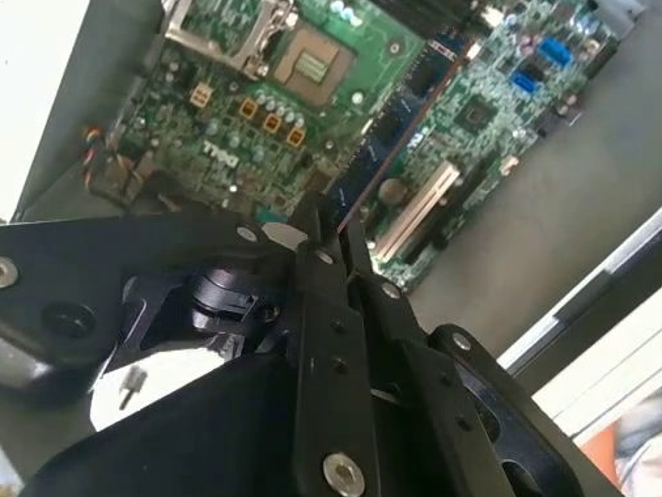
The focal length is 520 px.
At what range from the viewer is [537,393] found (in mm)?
263

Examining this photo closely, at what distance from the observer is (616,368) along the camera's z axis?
247 mm

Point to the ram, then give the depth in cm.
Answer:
(404, 114), 13.8 cm

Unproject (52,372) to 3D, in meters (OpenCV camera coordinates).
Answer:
(-0.035, 0.016, 0.064)

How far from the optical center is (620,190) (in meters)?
0.280

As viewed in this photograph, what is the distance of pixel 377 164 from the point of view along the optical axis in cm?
14.3

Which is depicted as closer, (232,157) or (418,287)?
(232,157)

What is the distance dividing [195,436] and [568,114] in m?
0.346

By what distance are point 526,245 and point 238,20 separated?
0.740ft

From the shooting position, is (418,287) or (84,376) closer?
(84,376)

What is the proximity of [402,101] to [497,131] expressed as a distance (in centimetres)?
24.0

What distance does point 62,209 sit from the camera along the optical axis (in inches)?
10.55

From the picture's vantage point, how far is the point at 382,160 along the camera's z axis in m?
0.141

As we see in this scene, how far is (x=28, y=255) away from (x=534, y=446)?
9.2 centimetres

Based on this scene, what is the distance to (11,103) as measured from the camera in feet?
0.639

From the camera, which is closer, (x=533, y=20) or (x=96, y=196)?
(x=96, y=196)

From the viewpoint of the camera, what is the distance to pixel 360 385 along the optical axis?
0.264 ft

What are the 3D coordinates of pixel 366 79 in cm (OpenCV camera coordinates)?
(2.3, -11.0, 33.5)
